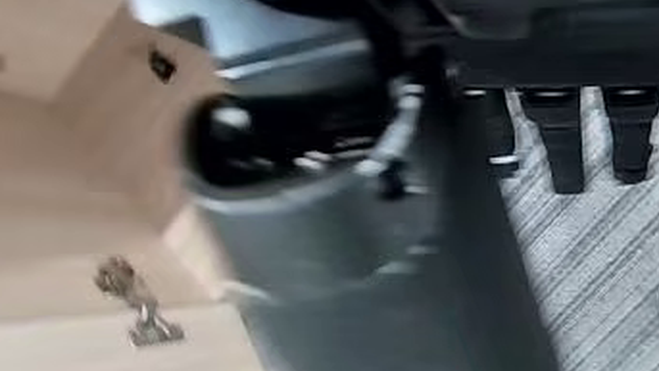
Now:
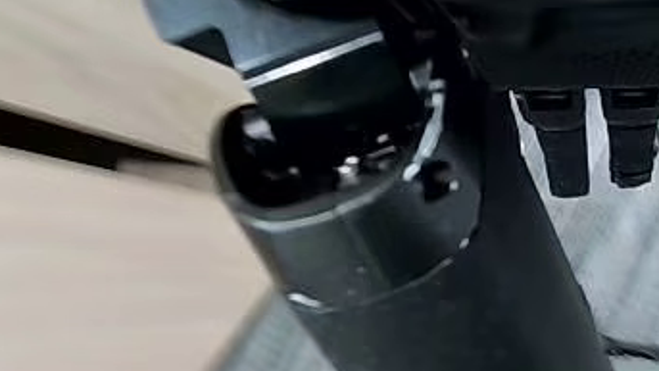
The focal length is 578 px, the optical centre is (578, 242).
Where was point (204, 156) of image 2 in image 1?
hidden
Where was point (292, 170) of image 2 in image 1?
on the gripper
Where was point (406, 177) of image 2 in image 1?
moved
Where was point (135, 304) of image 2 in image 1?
hidden
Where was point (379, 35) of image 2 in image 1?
on the gripper
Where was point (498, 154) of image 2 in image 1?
on the gripper
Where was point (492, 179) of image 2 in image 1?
on the gripper
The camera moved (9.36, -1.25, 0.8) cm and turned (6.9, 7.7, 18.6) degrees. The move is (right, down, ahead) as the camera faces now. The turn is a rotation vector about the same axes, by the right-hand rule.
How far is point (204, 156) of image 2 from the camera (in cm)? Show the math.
In image 1: hidden, so can't triangulate
Depth ≈ 52.8 cm
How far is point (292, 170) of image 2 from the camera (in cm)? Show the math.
In image 1: it moves with the camera, so can't triangulate
Depth ≈ 6.5 cm
